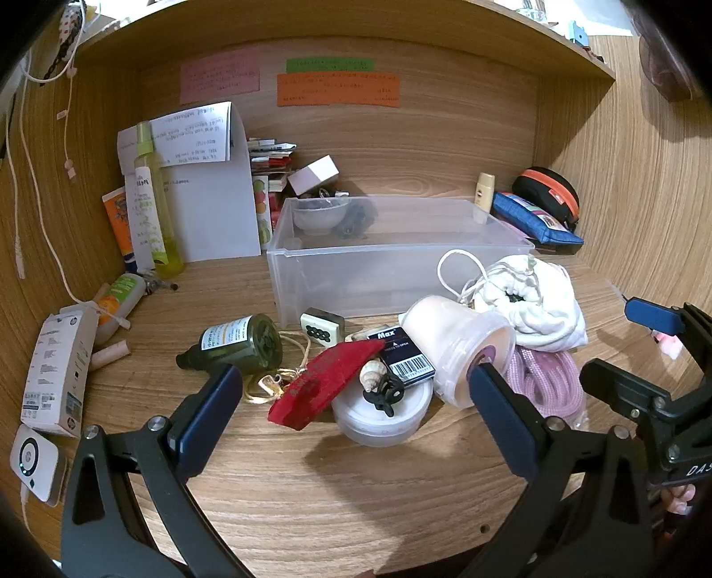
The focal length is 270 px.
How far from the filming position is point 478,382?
0.098 meters

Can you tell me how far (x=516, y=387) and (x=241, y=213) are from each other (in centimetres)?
36.1

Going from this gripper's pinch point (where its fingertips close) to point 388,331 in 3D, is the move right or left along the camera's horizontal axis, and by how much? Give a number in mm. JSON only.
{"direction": "right", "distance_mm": 23}

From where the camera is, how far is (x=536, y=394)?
0.160 meters

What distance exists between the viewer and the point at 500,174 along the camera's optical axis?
483 millimetres

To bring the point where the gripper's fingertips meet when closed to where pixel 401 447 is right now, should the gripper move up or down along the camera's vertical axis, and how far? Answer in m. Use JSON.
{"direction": "down", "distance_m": 0.066}

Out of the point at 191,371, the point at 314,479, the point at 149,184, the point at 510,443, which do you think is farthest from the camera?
the point at 149,184

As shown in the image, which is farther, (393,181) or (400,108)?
(393,181)

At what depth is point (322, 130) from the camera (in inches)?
15.90

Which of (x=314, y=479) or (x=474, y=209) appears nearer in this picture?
(x=314, y=479)

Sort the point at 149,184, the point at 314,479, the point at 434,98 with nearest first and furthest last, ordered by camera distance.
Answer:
the point at 314,479
the point at 149,184
the point at 434,98

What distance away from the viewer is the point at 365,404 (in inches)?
5.73

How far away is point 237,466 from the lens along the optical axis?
0.434ft

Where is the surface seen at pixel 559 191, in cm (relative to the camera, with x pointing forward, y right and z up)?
(35.7, 35.3, 16.8)

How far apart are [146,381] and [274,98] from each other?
17.18 inches

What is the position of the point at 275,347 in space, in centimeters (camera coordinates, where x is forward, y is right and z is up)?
(19.0, -5.8, -4.3)

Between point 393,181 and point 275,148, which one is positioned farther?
point 393,181

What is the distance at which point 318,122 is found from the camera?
0.396m

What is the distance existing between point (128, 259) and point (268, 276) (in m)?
0.242

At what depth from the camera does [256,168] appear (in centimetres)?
32.0

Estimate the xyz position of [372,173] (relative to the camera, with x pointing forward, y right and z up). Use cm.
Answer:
(45.8, 3.0, 20.4)

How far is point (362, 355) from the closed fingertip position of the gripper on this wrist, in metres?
0.025

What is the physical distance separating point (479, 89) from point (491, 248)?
0.392 m

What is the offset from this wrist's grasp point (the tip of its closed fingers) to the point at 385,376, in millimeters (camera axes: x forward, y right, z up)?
(16, 17, -15)

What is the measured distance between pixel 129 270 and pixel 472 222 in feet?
1.701

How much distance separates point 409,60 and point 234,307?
0.477 m

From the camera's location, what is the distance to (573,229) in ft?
1.233
